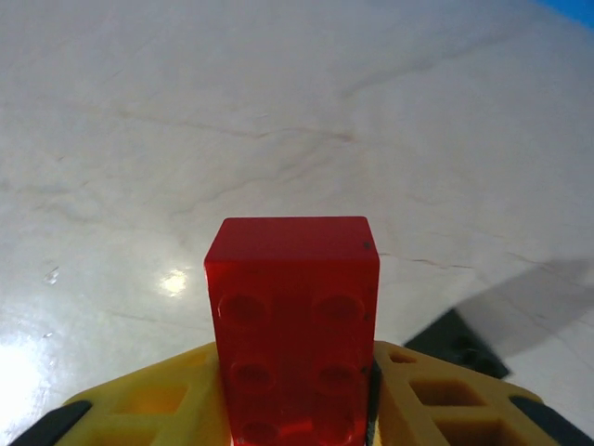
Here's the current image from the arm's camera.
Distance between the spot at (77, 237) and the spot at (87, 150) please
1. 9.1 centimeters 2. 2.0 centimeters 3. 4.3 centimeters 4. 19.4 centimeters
3.
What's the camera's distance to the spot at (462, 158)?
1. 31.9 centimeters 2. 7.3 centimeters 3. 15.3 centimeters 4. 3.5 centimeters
3.
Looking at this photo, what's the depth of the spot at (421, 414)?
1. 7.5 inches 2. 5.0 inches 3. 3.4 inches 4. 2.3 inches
4.
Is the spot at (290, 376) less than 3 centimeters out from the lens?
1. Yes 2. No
2.
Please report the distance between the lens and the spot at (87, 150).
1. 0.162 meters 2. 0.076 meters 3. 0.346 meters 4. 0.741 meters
1.
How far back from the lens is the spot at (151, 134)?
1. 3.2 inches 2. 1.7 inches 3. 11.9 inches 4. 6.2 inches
4.
